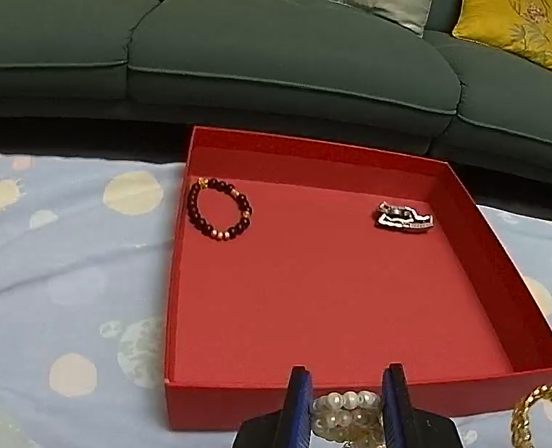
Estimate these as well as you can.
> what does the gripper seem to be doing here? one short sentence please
it seems to be sorting jewelry and accessories using an open box.
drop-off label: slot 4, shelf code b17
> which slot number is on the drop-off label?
slot 4
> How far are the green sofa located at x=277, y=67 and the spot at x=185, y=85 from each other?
17.9 centimeters
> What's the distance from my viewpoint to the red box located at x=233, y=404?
19.8 centimeters
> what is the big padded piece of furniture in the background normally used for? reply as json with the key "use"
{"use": "sitting or lounging on"}
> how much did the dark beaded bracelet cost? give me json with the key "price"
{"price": "can't tell from the photo"}
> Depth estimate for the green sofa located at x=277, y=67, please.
83.8 centimeters
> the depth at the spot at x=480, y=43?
113.8 centimeters
